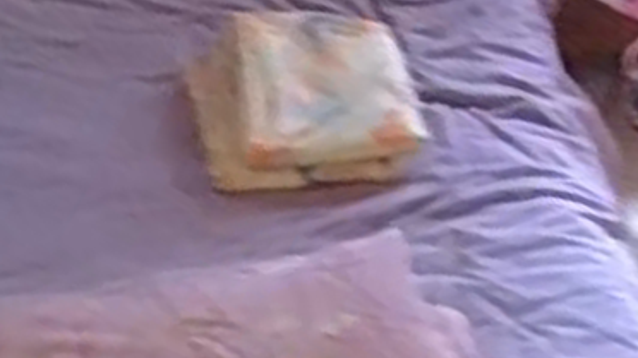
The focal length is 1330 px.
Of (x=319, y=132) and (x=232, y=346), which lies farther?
(x=319, y=132)

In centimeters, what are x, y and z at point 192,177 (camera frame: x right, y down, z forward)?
(-15.6, -0.2, 164.2)

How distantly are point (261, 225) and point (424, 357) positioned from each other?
1.175ft

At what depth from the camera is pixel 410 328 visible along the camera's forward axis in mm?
1356

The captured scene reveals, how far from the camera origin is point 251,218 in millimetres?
1597

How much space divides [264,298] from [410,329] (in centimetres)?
16.2

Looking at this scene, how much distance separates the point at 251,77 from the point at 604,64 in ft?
3.075

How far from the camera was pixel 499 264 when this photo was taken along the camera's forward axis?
1534 millimetres

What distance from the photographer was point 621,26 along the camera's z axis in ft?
7.948

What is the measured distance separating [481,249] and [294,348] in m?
0.337

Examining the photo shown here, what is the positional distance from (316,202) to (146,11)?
54.1 centimetres

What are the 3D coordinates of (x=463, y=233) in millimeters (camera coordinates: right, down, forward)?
(171, 65, 1581)

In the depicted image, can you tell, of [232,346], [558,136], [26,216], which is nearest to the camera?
[232,346]

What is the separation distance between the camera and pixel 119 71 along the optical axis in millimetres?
1824

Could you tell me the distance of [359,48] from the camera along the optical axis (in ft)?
5.918

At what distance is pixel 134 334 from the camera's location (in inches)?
53.13

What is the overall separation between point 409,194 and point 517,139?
189 mm

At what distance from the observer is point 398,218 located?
1602mm

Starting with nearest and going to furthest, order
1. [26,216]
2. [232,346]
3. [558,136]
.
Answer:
1. [232,346]
2. [26,216]
3. [558,136]

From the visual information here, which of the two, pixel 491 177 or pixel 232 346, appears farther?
pixel 491 177

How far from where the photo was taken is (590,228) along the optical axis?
1.609 meters

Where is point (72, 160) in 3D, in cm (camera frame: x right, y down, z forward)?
(-31.4, -2.4, 168.9)

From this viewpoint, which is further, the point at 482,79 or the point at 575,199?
the point at 482,79
